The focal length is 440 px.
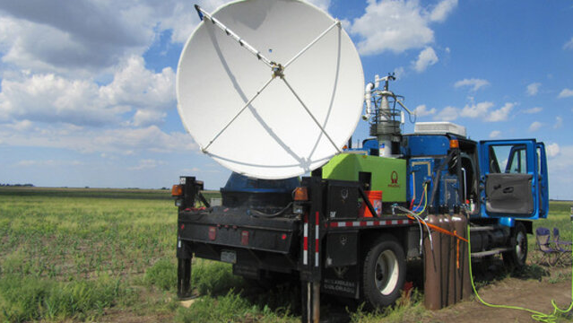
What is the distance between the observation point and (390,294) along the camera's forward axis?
6.66m

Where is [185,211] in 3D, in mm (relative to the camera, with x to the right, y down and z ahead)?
(-1576, 774, 6881)

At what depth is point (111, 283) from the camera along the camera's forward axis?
7550 mm

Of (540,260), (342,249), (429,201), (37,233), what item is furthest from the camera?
(37,233)

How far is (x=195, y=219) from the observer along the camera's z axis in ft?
21.5

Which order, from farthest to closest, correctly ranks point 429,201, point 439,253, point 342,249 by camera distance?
point 429,201
point 439,253
point 342,249

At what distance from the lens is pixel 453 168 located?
9.46 meters

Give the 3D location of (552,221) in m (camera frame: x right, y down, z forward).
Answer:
(17.89, 4.01, 29.85)

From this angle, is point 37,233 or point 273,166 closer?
point 273,166

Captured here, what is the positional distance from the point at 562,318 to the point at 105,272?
795cm

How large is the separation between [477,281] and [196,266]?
5960mm

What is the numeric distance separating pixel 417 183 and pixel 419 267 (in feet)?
8.53

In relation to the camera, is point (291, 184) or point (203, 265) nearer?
point (291, 184)

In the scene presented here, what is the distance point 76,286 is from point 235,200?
2.71m

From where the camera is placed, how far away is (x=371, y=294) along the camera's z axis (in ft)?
20.4

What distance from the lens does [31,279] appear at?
740cm

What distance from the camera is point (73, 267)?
9913 mm

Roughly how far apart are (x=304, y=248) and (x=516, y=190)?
20.5 ft

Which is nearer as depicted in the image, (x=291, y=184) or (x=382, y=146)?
(x=291, y=184)

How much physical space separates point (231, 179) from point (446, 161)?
434 centimetres

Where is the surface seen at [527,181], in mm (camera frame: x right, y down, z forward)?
(5081, 425, 9355)

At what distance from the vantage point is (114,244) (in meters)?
13.8

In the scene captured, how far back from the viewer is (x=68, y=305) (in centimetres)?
627
